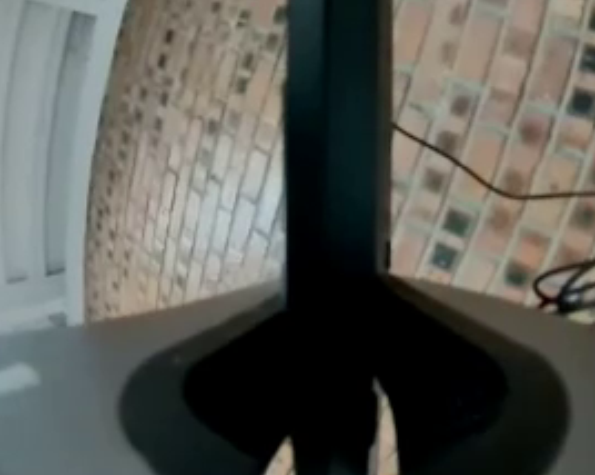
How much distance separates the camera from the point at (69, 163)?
1621 mm

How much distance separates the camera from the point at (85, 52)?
1325 mm

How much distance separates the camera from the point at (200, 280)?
944 mm

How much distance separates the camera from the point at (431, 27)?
443 mm

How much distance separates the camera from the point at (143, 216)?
1074 mm

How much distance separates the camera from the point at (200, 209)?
882 mm

